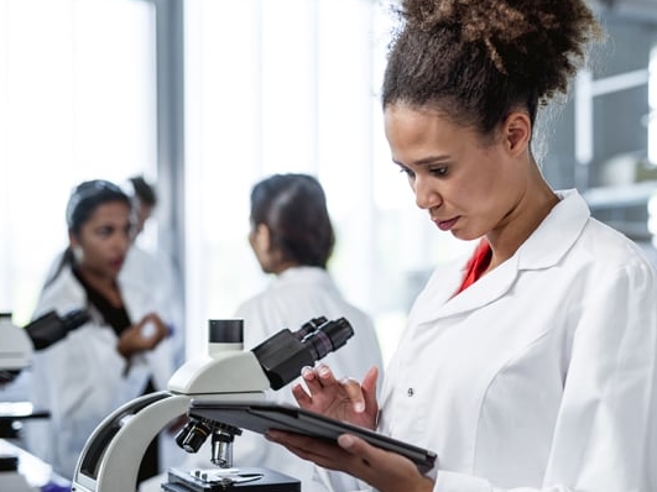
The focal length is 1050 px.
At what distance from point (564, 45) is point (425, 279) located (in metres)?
3.40

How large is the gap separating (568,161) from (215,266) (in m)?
1.80

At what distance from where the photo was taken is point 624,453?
3.70 feet

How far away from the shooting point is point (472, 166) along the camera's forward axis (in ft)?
4.21

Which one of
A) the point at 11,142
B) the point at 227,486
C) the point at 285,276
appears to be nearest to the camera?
the point at 227,486

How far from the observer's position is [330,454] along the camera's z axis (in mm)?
1157

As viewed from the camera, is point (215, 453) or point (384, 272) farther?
point (384, 272)

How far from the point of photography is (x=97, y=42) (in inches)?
177

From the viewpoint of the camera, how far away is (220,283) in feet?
15.1

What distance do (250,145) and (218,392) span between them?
11.2 ft

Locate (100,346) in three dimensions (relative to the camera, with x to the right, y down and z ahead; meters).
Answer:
(-0.83, 0.37, 3.84)

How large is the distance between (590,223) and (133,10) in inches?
142

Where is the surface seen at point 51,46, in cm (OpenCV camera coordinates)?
(-115, -83, 436)

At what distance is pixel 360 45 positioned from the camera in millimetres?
4810

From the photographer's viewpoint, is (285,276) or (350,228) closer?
(285,276)

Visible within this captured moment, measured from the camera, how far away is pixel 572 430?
116 centimetres

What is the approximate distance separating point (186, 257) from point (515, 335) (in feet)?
11.3

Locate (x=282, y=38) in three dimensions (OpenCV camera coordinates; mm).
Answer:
(-203, -919, 4653)

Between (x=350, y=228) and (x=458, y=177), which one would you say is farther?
(x=350, y=228)

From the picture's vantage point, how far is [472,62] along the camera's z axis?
128cm

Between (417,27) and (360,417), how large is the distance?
53 cm

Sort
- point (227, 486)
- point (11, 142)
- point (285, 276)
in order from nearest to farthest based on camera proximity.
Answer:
point (227, 486), point (285, 276), point (11, 142)

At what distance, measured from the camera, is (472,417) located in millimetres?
1251
